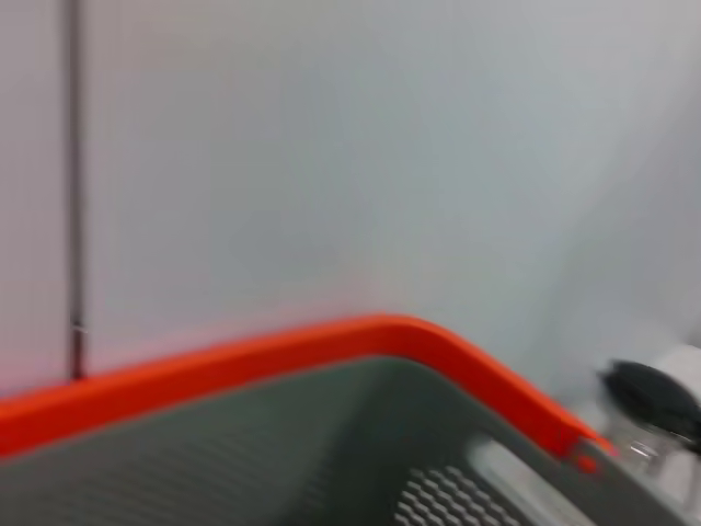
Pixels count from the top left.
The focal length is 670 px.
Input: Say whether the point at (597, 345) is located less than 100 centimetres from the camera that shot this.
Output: Yes
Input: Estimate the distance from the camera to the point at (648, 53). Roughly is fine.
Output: 46 centimetres
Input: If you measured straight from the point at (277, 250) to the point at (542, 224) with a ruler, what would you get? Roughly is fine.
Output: 24 centimetres
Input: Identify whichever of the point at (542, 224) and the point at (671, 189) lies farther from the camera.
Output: The point at (671, 189)
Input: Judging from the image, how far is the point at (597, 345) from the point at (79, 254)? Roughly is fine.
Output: 56 centimetres
